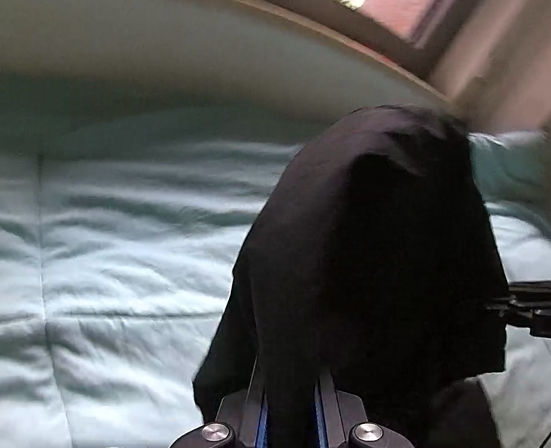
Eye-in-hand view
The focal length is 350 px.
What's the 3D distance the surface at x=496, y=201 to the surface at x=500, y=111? roughly 25.7 centimetres
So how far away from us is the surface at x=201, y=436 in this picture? roughly 6.6 centimetres
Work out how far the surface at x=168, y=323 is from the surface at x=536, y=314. roughly 31.0 centimetres
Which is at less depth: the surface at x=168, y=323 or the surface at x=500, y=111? the surface at x=168, y=323
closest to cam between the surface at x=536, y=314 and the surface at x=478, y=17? the surface at x=536, y=314
